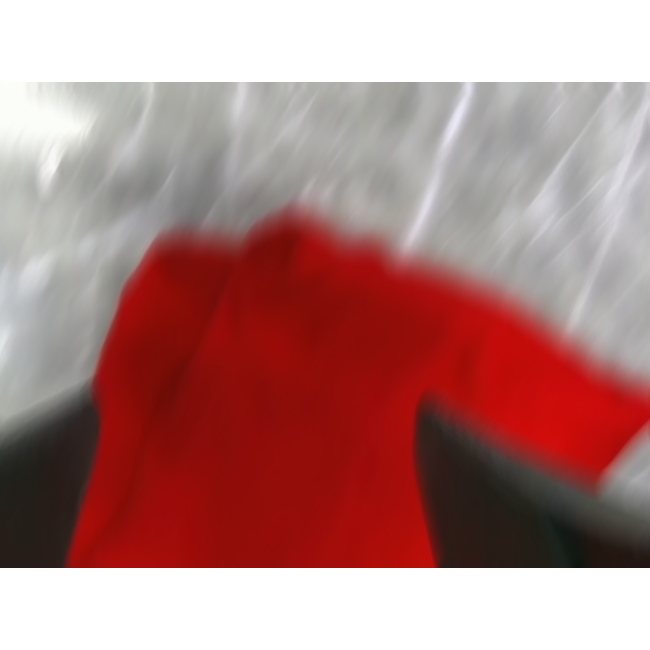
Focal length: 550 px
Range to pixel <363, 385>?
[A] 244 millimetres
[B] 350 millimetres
[A] 244 millimetres
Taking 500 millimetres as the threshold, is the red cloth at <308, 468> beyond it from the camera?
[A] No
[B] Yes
[A] No
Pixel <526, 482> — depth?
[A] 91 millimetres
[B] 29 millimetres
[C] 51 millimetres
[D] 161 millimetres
[A] 91 millimetres
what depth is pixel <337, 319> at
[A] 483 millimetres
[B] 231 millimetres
[B] 231 millimetres
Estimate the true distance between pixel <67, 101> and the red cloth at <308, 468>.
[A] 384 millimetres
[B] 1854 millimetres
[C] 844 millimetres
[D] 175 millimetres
[D] 175 millimetres
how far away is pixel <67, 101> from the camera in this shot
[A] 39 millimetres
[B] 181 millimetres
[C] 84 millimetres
[B] 181 millimetres
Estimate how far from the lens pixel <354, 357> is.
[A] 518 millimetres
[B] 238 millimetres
[B] 238 millimetres
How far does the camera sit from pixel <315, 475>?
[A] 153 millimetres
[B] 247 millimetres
[B] 247 millimetres
